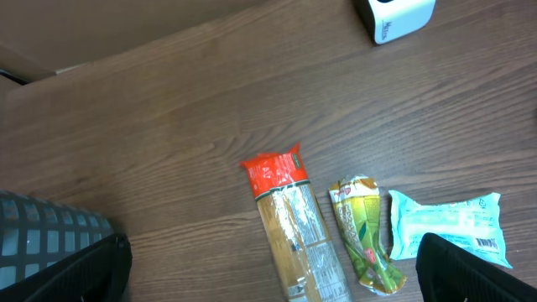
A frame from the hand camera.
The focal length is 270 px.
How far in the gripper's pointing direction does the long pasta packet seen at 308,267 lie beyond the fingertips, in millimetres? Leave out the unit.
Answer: 168
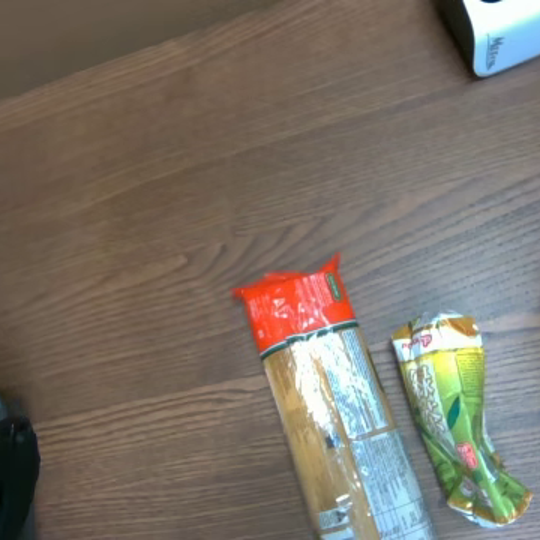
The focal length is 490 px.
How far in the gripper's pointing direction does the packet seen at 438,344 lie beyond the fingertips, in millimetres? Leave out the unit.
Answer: 205
